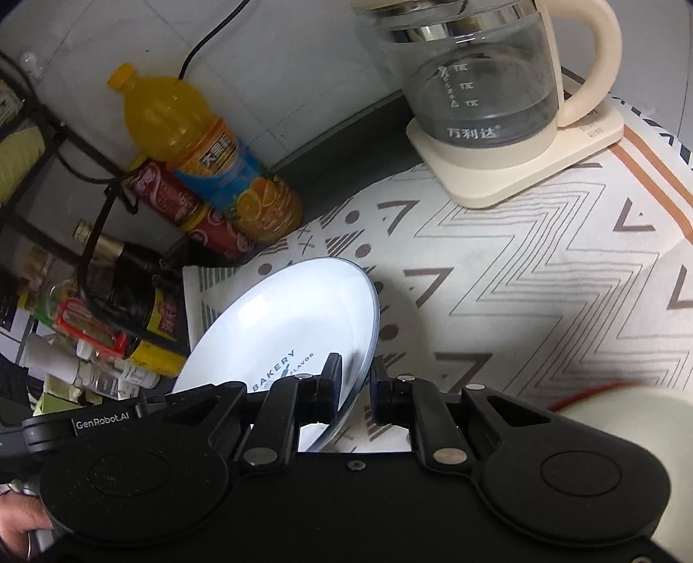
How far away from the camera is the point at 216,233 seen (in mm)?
369

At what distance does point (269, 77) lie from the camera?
0.986 feet

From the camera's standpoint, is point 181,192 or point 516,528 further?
point 181,192

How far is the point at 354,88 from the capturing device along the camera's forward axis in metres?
0.338

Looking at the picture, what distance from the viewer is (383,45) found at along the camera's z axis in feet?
0.668

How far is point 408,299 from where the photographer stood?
271 mm

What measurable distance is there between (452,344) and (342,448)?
12.1 centimetres

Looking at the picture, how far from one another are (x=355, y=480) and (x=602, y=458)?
52mm

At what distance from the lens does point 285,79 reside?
12.12 inches

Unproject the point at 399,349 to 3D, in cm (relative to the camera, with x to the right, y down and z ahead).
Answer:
(3.5, 5.2, 25.6)

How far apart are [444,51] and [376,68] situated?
0.183 metres

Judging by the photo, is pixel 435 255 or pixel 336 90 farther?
pixel 336 90

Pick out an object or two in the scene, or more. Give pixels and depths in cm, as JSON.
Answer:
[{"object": "orange juice bottle", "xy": [204, 147], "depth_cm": 26.4}, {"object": "mat", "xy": [542, 269], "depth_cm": 22.4}]

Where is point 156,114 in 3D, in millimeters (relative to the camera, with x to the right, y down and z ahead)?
(-182, -156, 223)

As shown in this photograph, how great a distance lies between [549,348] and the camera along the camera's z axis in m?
0.197

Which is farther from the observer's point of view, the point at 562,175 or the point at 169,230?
the point at 169,230

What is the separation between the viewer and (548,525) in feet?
0.108

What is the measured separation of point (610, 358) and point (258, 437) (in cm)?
22.7
